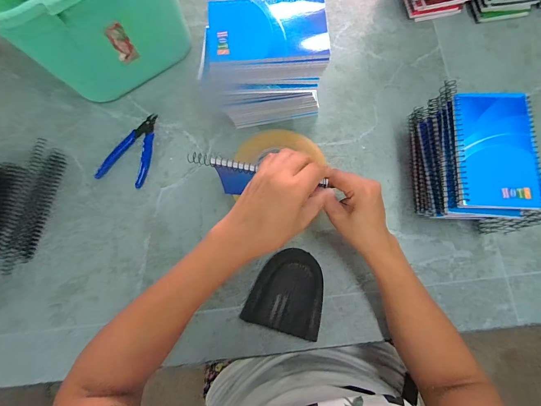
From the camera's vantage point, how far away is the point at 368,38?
50.7 cm

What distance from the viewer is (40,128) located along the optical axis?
0.53 metres

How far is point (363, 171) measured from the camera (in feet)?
1.49

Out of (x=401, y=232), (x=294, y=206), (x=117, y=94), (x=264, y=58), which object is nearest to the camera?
(x=294, y=206)

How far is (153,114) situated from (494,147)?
1.580 feet

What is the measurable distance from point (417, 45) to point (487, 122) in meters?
0.24

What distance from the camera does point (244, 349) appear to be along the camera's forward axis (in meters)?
0.41

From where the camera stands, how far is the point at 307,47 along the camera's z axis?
0.33m

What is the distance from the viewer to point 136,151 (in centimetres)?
49.9

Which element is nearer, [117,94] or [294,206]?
[294,206]

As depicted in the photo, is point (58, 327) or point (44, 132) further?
point (44, 132)

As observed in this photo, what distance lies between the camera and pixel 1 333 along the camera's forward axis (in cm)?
47.9

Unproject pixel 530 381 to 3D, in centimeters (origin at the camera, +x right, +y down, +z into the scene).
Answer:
(102.8, 70.5, 112.9)

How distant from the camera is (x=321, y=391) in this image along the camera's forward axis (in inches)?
15.18

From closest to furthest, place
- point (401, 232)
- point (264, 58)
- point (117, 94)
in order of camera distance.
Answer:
point (264, 58)
point (401, 232)
point (117, 94)

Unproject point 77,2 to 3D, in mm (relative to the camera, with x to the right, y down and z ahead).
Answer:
(-212, -222, 358)

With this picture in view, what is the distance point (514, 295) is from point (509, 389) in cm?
113.0

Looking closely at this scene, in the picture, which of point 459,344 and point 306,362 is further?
point 306,362

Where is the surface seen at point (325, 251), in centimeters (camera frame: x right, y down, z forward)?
(8.0, 7.0, 43.5)

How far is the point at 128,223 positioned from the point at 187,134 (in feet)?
0.54

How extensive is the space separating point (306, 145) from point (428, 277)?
0.25 metres

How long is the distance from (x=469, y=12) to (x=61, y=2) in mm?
593

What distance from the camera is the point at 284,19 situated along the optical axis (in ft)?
1.12
